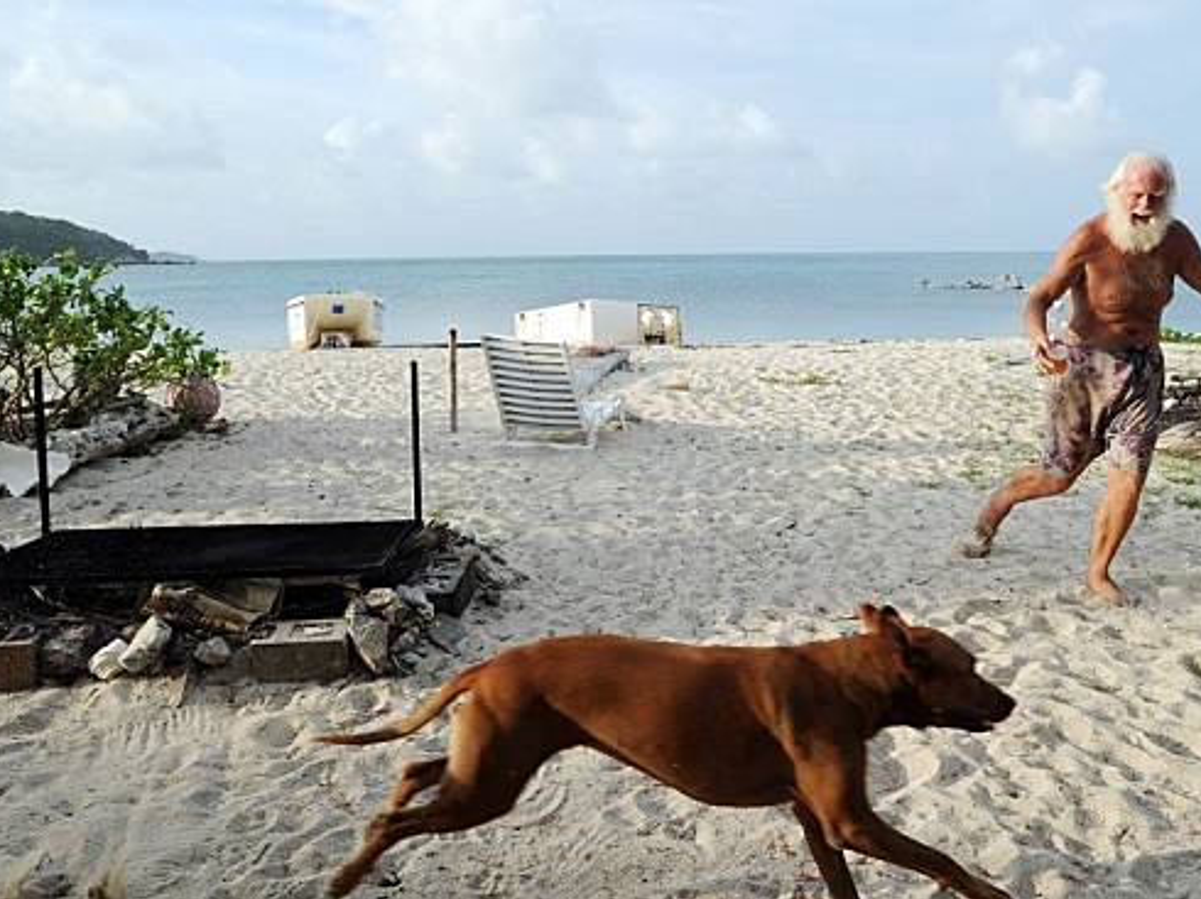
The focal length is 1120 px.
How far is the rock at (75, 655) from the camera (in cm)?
479.7
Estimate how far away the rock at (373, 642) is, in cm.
490.6
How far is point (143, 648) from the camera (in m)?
4.797
